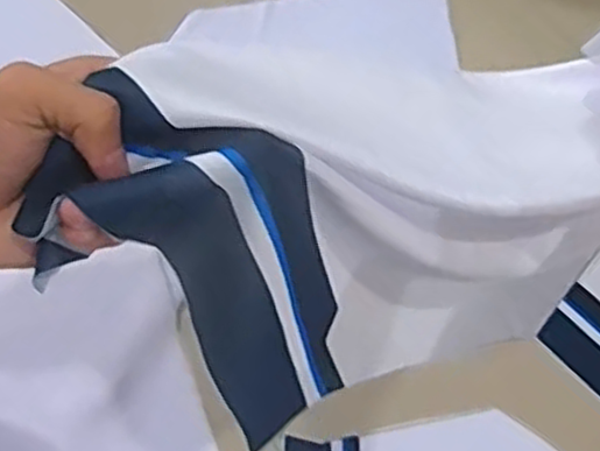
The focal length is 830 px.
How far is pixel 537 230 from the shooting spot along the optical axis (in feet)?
1.327

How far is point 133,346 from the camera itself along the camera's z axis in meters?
0.767

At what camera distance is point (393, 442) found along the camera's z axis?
757 millimetres

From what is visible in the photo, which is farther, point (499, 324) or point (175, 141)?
point (499, 324)

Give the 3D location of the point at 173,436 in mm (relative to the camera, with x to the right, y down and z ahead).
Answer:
(-114, 188, 745)

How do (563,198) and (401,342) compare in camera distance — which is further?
(401,342)

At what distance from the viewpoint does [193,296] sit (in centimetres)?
38.3

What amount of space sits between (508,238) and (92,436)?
474 mm

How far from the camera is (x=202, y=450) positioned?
0.743m

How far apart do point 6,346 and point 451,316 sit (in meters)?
0.451

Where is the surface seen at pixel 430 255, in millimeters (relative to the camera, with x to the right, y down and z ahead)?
(60, 14, 385)

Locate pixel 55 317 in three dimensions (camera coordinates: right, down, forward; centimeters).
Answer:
(-22.7, 8.5, 76.6)

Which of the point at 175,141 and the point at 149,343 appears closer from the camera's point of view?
the point at 175,141

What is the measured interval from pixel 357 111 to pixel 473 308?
0.175 metres

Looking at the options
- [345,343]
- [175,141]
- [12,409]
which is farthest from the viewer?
[12,409]

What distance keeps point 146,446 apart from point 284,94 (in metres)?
0.477

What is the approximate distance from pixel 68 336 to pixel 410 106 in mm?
488

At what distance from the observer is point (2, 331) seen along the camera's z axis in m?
0.760

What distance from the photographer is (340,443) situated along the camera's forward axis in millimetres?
760

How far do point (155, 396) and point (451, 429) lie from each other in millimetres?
268

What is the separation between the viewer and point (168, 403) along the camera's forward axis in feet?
2.480

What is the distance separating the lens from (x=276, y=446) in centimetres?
74.5

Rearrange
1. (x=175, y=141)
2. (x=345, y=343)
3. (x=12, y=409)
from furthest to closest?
(x=12, y=409), (x=345, y=343), (x=175, y=141)
